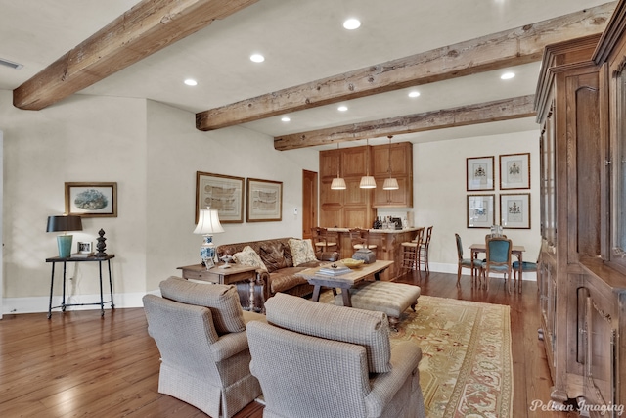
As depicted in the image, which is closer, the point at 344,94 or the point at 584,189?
the point at 584,189

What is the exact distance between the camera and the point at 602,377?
1767 mm

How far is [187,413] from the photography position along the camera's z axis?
2084mm

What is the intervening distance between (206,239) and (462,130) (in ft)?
17.0

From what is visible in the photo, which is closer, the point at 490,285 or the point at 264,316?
the point at 264,316

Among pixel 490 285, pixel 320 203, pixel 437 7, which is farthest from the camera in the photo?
pixel 320 203

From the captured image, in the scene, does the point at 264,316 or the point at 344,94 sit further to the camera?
the point at 344,94

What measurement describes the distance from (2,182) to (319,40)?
13.9ft

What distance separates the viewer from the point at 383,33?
284 centimetres

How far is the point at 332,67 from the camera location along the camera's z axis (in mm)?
3543

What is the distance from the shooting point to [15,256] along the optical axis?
4164mm

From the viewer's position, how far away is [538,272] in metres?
3.69

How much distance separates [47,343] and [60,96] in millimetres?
2704

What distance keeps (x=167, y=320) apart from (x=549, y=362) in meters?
2.98

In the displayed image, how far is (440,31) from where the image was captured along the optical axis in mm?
2828

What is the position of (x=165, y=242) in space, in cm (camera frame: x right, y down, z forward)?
(-218, 49, 476)

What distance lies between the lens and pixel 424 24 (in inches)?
107

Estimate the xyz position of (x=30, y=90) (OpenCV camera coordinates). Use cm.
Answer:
(-335, -140, 382)

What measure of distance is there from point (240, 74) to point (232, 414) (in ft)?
11.0

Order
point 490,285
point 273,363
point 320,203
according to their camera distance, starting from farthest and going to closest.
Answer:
1. point 320,203
2. point 490,285
3. point 273,363

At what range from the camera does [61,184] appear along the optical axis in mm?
4312

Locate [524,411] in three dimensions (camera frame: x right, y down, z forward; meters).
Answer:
(1.40, 1.33, 2.12)

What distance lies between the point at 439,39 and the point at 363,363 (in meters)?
2.89
